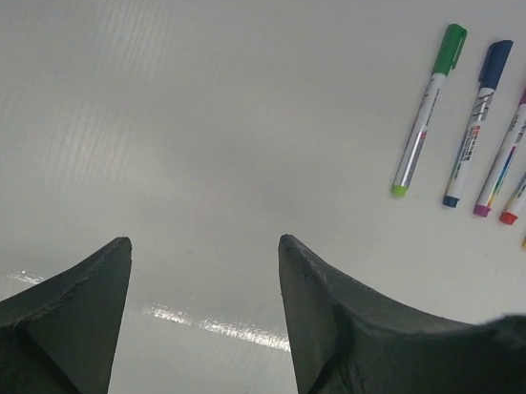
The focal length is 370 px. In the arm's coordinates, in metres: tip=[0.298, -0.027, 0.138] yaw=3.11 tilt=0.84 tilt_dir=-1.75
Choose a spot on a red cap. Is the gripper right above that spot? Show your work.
Red cap: at (508, 217)
Going straight down, the gripper lands at: (185, 214)
Error right in the picture ≈ 0.266 m
Error up in the picture ≈ -0.007 m
Picture right, in the arm's axes = (cos(yaw), sin(yaw)) = (cos(3.11), sin(3.11)) = (-1.000, 0.032)
Picture up, in the arm's axes = (-sin(yaw), cos(yaw)) = (-0.032, -1.000)
Move = error right × picture right + error up × picture up = 0.266 × (-1.000, 0.032) + (-0.007) × (-0.032, -1.000) = (-0.266, 0.016) m
Goal = tip + move = (0.298, -0.027) + (-0.266, 0.016) = (0.032, -0.011) m
Length of the move = √((-0.266)² + 0.016²) = 0.266 m
Lined up (within 0.02 m)? 0.266 ≥ 0.02, so no
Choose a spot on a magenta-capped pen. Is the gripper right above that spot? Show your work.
Magenta-capped pen: at (493, 182)
Going straight down, the gripper lands at: (185, 214)
Error right in the picture ≈ 0.252 m
Error up in the picture ≈ 0.023 m
Picture right, in the arm's axes = (cos(yaw), sin(yaw)) = (cos(3.11), sin(3.11)) = (-1.000, 0.032)
Picture up, in the arm's axes = (-sin(yaw), cos(yaw)) = (-0.032, -1.000)
Move = error right × picture right + error up × picture up = 0.252 × (-1.000, 0.032) + 0.023 × (-0.032, -1.000) = (-0.253, -0.015) m
Goal = tip + move = (0.298, -0.027) + (-0.253, -0.015) = (0.045, -0.042) m
Length of the move = √((-0.253)² + (-0.015)²) = 0.253 m
Lined up (within 0.02 m)? 0.253 ≥ 0.02, so no
